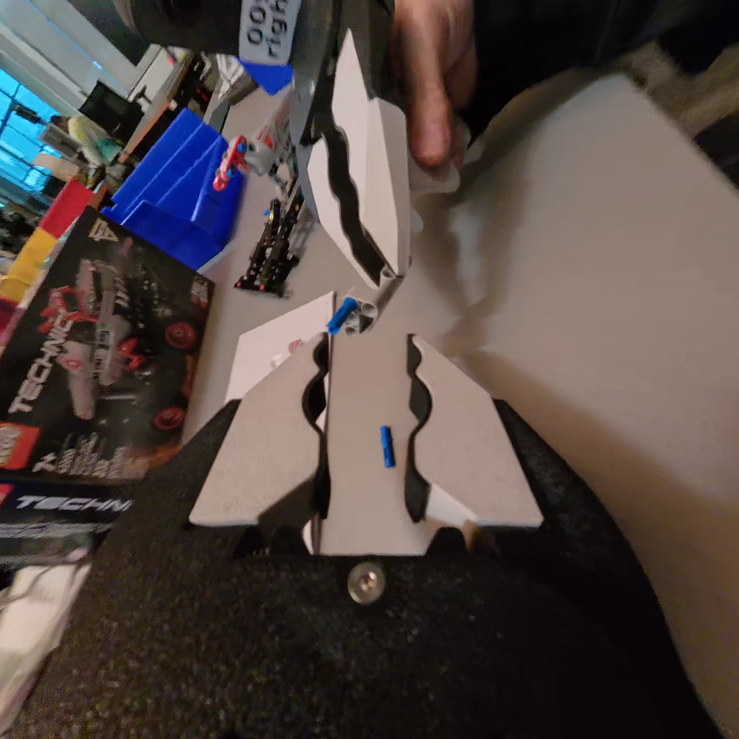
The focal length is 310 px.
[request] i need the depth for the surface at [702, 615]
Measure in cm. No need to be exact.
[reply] Close to 10 centimeters.
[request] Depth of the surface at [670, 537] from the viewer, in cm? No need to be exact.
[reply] Maybe 11 centimeters.
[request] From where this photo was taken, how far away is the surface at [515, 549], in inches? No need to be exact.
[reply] It's about 2 inches away.
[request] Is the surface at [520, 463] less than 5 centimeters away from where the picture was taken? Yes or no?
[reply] No
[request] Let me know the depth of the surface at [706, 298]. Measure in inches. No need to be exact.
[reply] Estimated at 5 inches.
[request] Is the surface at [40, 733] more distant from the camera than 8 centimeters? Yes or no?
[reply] No
